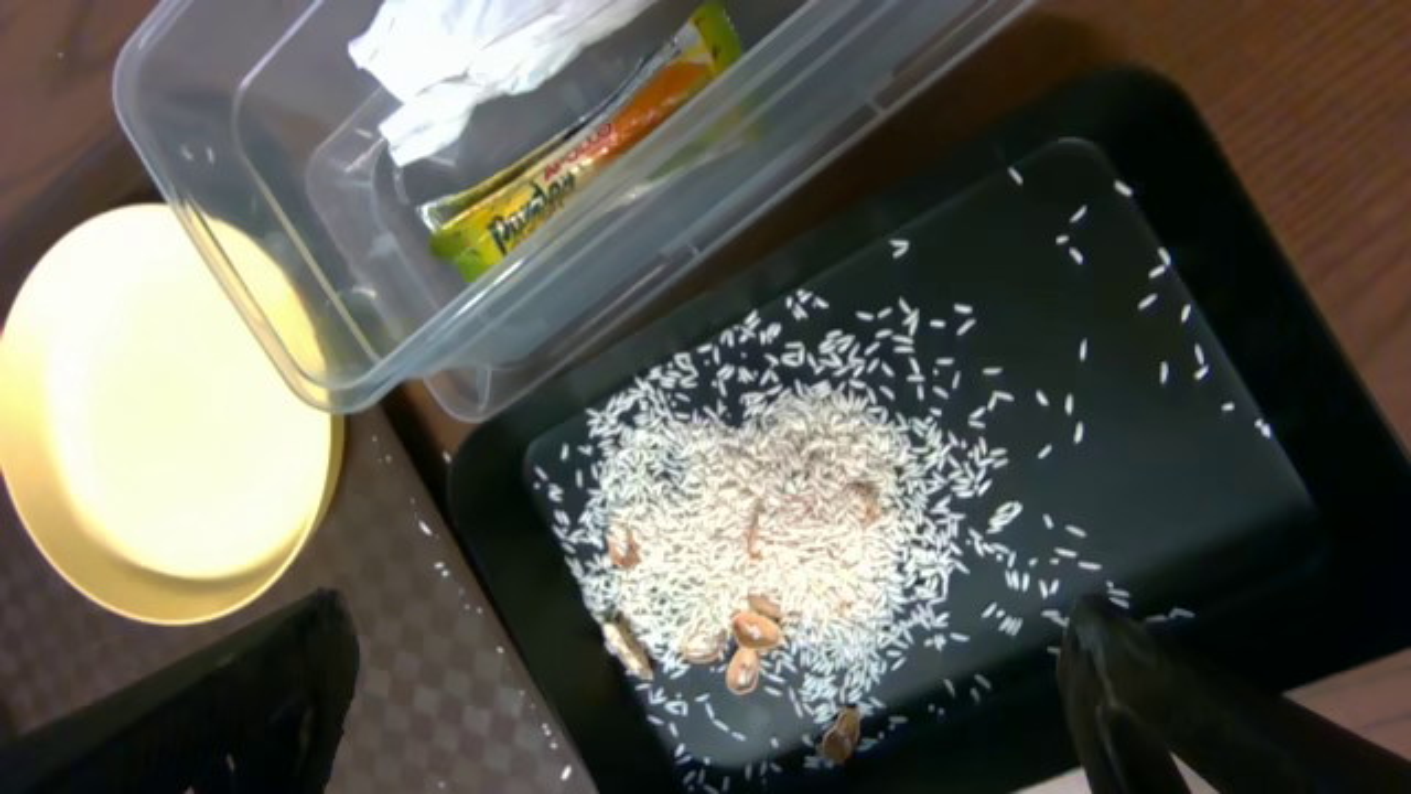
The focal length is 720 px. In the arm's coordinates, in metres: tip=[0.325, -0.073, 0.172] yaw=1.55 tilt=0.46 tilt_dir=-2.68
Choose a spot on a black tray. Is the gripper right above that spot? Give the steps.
Black tray: at (1271, 554)
Going straight down, the gripper lands at: (807, 477)
Error right in the image ≈ 0.152 m
Error up in the image ≈ -0.021 m
Image right, in the arm's axes = (cos(yaw), sin(yaw)) = (cos(1.55), sin(1.55)) = (0.021, 1.000)
Image up, in the arm's axes = (-sin(yaw), cos(yaw)) = (-1.000, 0.021)
Move = error right × image right + error up × image up = 0.152 × (0.021, 1.000) + (-0.021) × (-1.000, 0.021) = (0.024, 0.152) m
New position = tip + move = (0.325, -0.073) + (0.024, 0.152) = (0.349, 0.079) m
Distance to move = √(0.024² + 0.152²) = 0.154 m
Lined up (within 0.02 m)? 0.154 ≥ 0.02, so no
